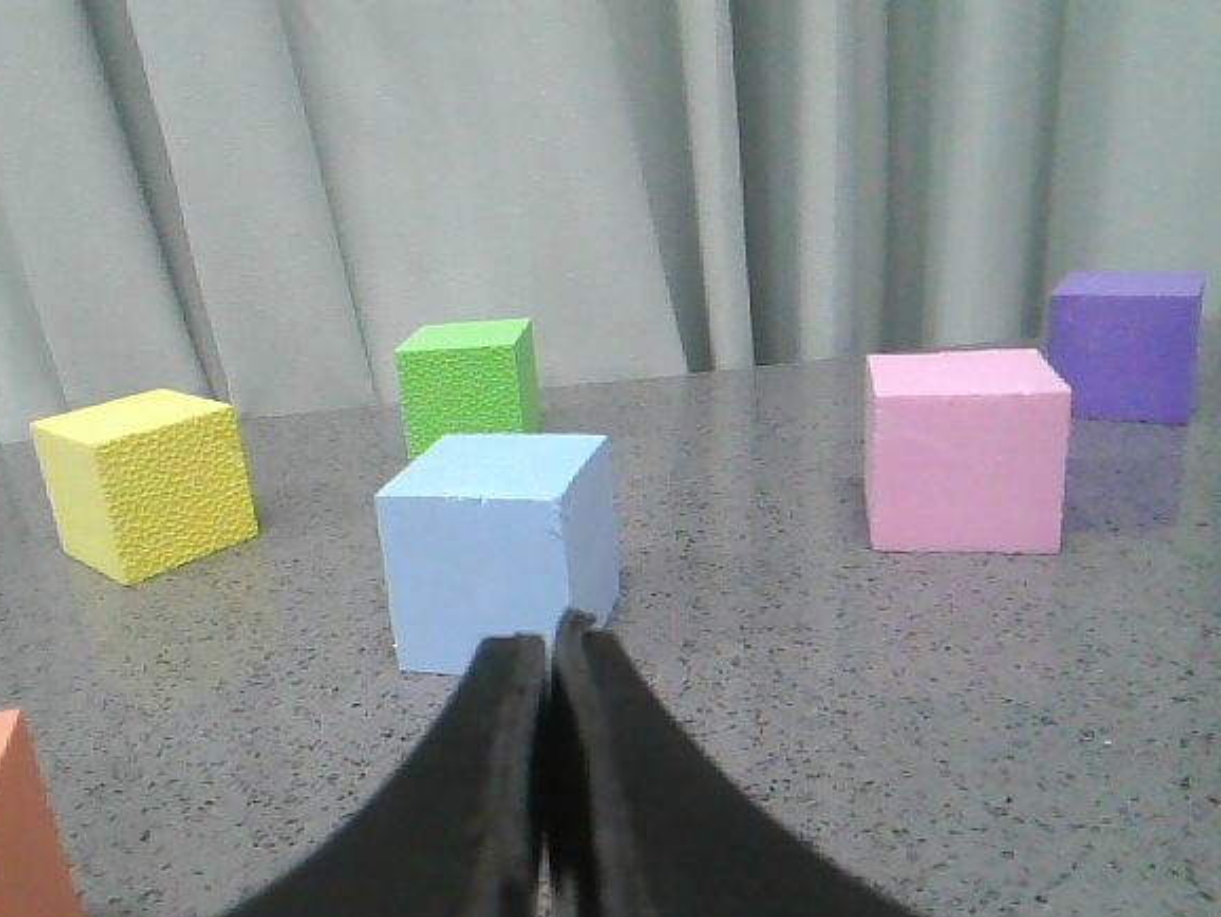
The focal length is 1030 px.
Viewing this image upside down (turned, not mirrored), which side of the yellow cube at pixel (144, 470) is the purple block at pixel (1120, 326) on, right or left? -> Left
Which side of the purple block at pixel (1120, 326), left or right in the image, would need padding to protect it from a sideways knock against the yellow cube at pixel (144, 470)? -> Left
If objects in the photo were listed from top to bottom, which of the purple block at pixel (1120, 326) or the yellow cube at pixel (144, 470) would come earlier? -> The purple block
